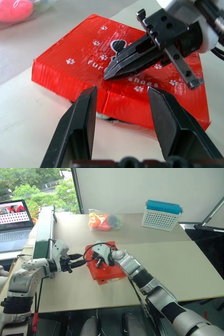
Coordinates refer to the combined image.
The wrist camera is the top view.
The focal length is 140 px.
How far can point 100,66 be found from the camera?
0.20 meters

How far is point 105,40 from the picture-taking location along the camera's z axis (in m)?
0.24

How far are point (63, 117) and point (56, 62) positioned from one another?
0.15 metres

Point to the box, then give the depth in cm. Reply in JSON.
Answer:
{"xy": [81, 69], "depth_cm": 19.1}

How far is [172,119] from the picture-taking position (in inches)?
2.59

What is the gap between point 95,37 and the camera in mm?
245

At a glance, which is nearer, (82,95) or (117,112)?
(82,95)

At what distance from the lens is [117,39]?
25.0 centimetres

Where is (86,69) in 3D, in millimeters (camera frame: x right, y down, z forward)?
(-35, -21, 193)

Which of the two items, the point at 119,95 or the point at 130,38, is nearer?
the point at 119,95

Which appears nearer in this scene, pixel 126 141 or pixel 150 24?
pixel 150 24

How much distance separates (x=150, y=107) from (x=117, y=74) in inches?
3.18

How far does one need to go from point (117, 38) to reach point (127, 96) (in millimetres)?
127

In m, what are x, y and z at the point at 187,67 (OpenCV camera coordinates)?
(0.074, -0.017, 0.134)

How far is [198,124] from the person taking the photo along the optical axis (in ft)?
0.21

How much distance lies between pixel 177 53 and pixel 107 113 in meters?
0.11

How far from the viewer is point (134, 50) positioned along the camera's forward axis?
168 mm

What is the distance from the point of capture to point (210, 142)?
60mm
